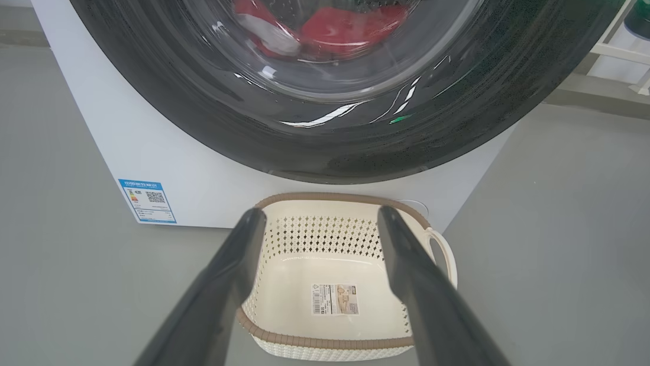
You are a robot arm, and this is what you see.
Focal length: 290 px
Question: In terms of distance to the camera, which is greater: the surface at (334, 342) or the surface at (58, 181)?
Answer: the surface at (58, 181)

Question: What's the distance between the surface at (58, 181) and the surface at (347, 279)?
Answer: about 591 mm

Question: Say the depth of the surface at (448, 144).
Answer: about 366 mm

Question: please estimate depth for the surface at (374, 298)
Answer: about 516 mm

